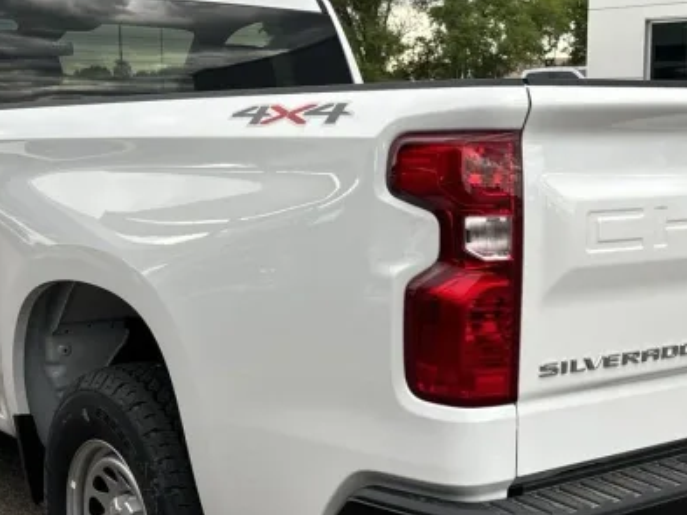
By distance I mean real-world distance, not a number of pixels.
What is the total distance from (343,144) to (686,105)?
26.6 inches

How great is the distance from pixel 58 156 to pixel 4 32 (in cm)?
128

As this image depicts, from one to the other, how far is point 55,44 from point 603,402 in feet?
8.92

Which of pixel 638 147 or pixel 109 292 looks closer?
pixel 638 147

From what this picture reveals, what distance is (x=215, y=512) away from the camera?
2.72 m

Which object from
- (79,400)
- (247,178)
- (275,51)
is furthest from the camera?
(275,51)

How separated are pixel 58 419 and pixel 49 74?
5.23 feet

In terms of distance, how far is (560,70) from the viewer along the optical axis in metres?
2.44

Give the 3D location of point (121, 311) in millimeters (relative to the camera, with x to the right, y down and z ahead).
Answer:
(-571, 141, 3282)

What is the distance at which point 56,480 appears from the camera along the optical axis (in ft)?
10.8

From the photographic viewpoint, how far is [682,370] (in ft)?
8.27

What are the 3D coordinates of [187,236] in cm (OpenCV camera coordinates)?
(-33, -4, 273)

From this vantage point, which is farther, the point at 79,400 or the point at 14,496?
the point at 14,496

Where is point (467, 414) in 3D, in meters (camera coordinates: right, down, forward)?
(0.22, 0.28, 2.21)

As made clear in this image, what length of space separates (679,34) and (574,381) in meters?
21.5

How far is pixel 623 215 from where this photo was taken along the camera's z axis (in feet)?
7.68

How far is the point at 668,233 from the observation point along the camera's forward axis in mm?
2425

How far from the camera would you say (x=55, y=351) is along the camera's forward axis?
11.8 feet

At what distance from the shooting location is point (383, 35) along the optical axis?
5758 cm

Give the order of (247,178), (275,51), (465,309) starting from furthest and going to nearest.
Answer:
(275,51)
(247,178)
(465,309)

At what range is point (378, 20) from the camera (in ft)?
194

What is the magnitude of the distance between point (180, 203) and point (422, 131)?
73cm

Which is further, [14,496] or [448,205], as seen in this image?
[14,496]
